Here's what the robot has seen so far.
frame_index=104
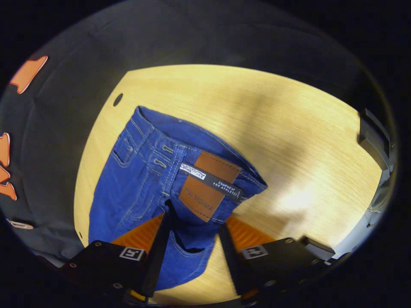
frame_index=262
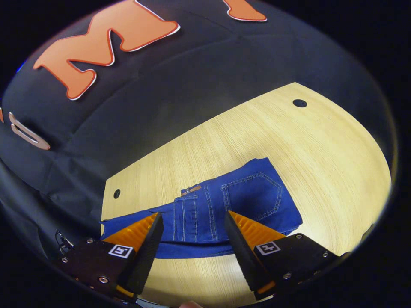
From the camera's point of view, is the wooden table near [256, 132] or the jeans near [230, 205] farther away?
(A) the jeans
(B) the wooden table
B
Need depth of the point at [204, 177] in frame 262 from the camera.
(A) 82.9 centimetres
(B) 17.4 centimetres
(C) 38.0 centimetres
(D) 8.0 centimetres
C
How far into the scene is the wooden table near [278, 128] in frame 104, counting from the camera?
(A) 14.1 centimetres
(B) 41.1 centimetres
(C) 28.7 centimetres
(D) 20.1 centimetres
A
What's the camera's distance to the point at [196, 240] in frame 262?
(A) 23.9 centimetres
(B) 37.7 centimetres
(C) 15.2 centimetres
A
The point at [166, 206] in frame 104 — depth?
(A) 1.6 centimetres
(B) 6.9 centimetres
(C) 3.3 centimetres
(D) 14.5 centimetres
D
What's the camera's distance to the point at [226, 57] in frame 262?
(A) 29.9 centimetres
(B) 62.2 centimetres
A
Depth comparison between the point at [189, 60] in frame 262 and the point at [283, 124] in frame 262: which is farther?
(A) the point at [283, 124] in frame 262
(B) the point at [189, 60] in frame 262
A
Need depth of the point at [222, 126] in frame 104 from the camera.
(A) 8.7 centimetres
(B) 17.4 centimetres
B
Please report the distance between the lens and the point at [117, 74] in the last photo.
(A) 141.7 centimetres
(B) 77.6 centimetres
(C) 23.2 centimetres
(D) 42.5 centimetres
C
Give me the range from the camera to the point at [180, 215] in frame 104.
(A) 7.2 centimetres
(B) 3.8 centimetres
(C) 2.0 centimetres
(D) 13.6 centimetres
D
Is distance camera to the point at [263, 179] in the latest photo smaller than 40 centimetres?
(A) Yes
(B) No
A
